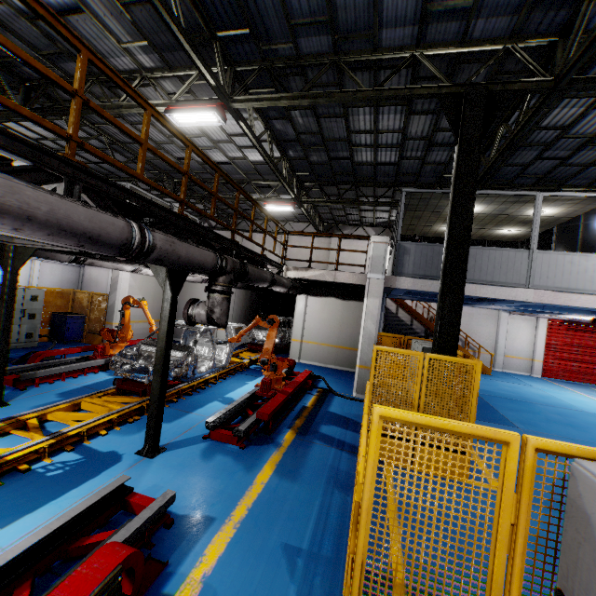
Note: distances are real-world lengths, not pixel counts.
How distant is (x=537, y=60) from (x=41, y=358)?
14769 mm

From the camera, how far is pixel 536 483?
228 inches

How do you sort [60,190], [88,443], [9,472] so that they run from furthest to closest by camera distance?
[88,443]
[9,472]
[60,190]

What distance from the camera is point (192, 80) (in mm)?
8422

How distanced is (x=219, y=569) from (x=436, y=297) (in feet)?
40.4

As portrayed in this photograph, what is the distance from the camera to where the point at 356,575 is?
7.27 feet

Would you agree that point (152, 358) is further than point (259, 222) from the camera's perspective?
No

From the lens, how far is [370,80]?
815 centimetres

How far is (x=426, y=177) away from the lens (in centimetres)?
1343

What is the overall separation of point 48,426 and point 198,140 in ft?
37.6

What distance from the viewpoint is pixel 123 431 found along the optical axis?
584 centimetres

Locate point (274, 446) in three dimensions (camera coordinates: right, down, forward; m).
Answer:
(-0.48, 2.98, 5.99)

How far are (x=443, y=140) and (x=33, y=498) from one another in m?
13.5

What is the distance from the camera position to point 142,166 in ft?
14.1

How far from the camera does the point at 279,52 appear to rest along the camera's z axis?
24.9 ft

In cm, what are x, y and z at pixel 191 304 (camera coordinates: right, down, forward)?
(-218, 14, 611)

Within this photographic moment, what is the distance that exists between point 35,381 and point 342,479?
780 cm

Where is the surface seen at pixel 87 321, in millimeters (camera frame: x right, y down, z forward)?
(-9174, 1033, 12961)

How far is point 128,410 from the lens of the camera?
6.32m

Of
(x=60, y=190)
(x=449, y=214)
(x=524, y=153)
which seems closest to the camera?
(x=60, y=190)

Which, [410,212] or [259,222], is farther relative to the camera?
[259,222]

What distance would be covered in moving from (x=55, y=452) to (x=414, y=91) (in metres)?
10.1

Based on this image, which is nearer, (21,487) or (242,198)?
(21,487)
